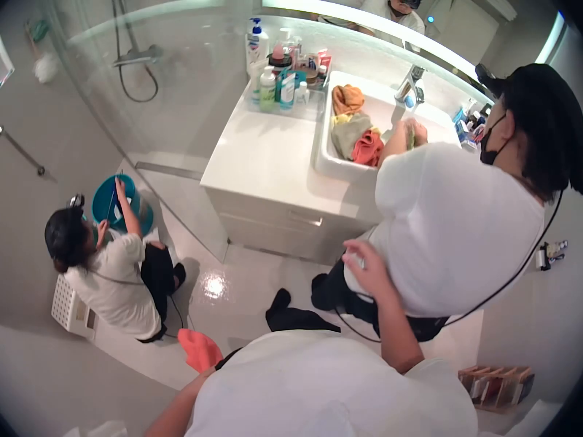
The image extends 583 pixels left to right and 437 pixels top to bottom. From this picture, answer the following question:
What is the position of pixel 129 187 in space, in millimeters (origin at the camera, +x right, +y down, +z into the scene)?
(-917, -167, 1015)

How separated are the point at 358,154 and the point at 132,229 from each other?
1055 millimetres

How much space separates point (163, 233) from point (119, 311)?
2.409ft

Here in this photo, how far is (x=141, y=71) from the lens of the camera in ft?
2.480

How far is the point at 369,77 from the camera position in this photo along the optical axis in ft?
2.492

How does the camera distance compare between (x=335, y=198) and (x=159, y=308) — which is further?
(x=159, y=308)

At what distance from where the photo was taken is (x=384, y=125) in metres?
0.787

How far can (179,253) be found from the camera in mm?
1296

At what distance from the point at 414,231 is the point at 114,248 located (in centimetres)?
93.8

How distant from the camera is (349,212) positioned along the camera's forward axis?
60.9cm

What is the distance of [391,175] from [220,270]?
1.139m

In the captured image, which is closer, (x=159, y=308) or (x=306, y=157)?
(x=306, y=157)

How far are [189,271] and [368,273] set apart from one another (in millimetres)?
1175

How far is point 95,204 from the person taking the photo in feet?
3.225

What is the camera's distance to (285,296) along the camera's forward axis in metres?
1.230

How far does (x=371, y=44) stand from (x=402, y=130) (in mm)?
384

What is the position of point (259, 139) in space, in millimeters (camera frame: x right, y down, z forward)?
(-99, -249, 672)

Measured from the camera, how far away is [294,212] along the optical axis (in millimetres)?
637

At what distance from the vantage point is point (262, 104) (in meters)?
0.689

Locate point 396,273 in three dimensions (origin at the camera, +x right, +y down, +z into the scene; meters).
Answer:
(0.199, 0.105, 0.383)
